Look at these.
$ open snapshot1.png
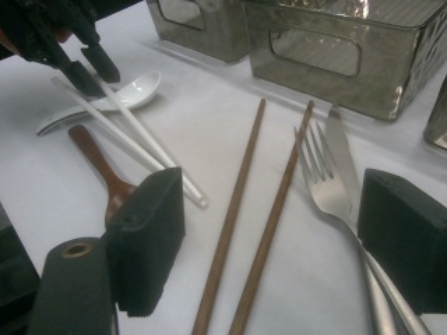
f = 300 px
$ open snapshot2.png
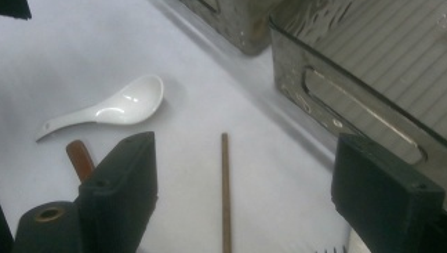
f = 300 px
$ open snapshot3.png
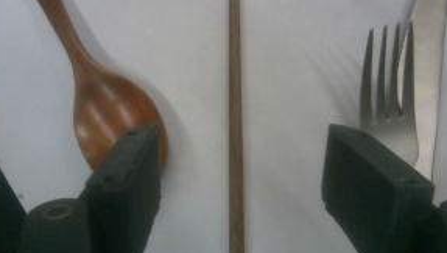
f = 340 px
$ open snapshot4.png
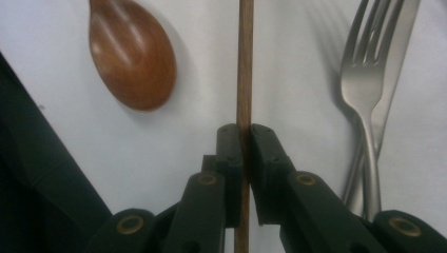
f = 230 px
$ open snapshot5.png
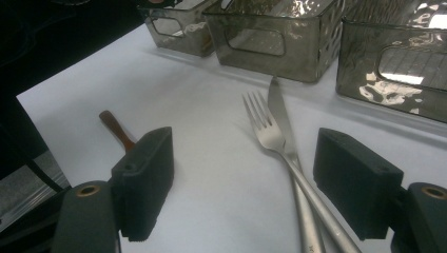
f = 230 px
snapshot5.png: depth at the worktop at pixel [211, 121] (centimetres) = 26.1
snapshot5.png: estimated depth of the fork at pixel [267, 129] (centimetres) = 23.0
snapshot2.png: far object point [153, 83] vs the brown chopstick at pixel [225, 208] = point [153, 83]
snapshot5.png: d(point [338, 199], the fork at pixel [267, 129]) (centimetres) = 14.6
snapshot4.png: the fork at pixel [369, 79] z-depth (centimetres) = 12.2
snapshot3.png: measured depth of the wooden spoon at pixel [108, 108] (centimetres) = 15.5
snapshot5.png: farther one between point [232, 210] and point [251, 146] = point [251, 146]
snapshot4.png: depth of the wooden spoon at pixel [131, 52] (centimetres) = 11.3
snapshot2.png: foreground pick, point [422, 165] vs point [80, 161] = point [422, 165]
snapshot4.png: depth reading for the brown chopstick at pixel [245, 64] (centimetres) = 8.6
